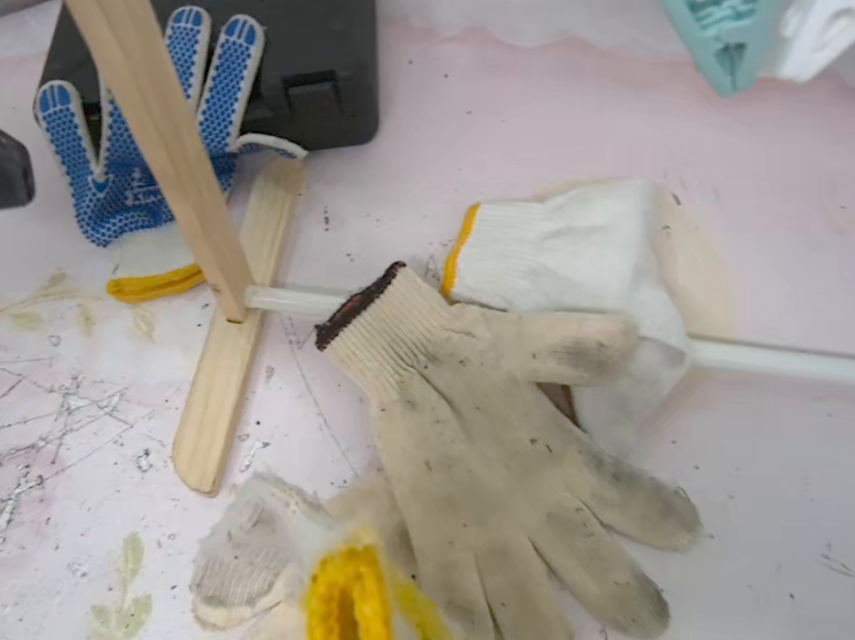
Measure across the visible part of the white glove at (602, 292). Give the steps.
True size ≈ 13.5 cm
Endpoints: (508, 201), (685, 373)
Apparent size = √((685 - 508)² + (373 - 201)²) = 247 px
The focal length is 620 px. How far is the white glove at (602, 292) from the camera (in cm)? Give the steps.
Depth = focal length · true size / apparent size = 620 · 13.5 / 247 = 33.9 cm
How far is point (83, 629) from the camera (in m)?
0.330
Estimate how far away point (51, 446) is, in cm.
37.8
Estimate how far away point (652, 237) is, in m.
0.337
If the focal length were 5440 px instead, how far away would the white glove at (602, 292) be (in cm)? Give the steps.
Depth = focal length · true size / apparent size = 5440 · 13.5 / 247 = 297.3 cm
